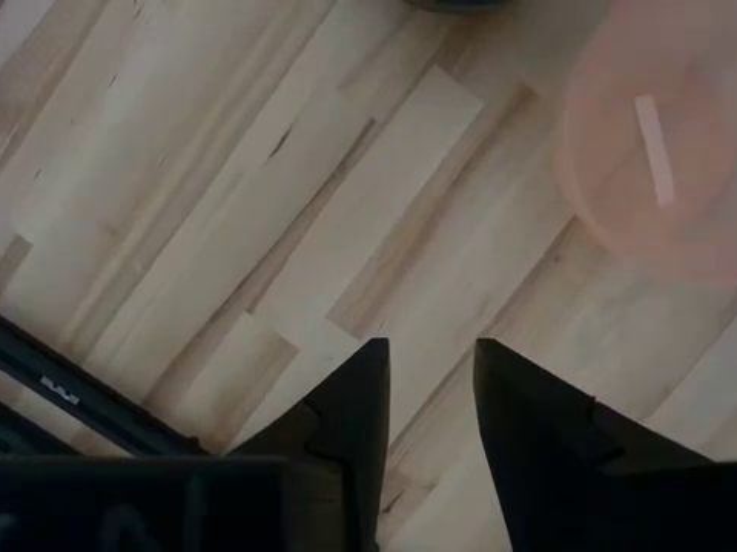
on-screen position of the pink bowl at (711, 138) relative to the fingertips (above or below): above
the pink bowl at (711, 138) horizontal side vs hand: right
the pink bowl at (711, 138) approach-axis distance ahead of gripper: 24.8 centimeters
